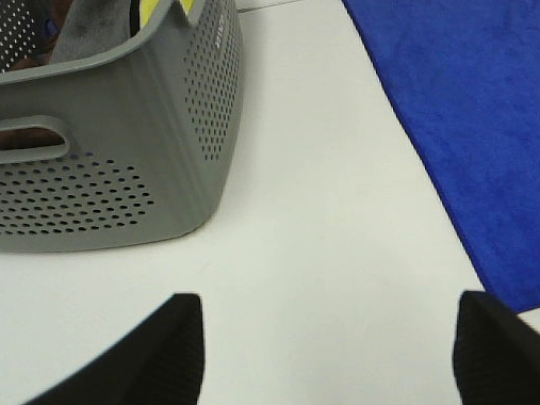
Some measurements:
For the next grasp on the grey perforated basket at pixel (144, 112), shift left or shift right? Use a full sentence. To bring the tool in line with the grey perforated basket at pixel (144, 112), nudge it left.
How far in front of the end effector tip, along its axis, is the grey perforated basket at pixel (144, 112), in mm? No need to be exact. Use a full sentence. Depth-wise, along the approach, the grey perforated basket at pixel (144, 112) lies in front of the fingers by 242 mm.
